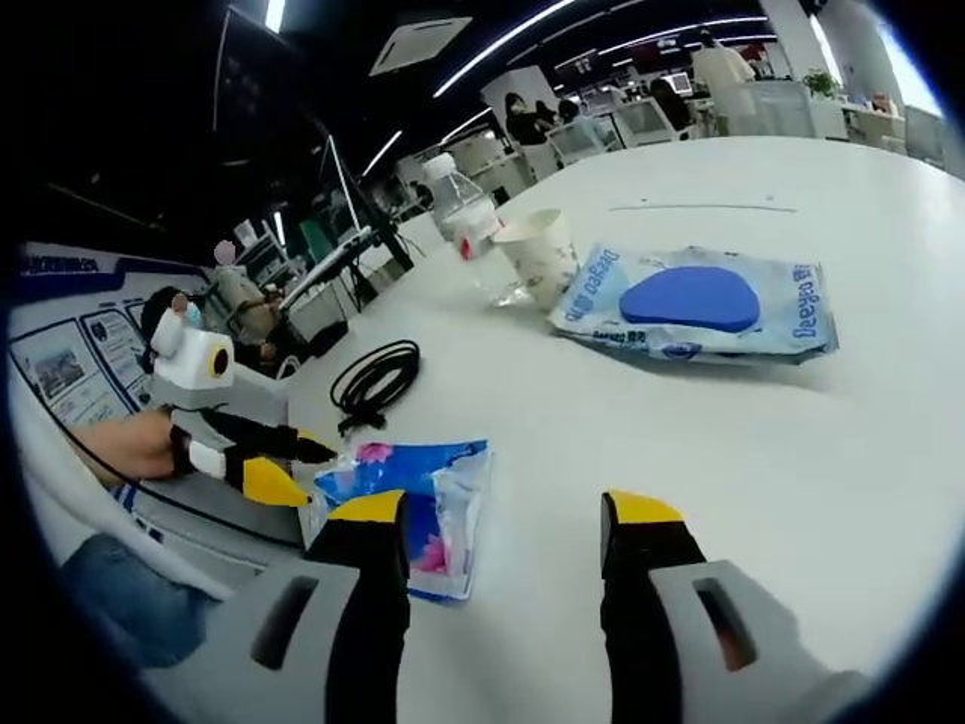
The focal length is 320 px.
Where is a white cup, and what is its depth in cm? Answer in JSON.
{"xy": [537, 245], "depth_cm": 24.5}
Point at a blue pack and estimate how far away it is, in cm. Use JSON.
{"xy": [769, 331], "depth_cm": 13.4}
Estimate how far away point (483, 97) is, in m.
3.975
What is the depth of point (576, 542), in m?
0.130
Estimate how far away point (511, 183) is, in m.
3.979
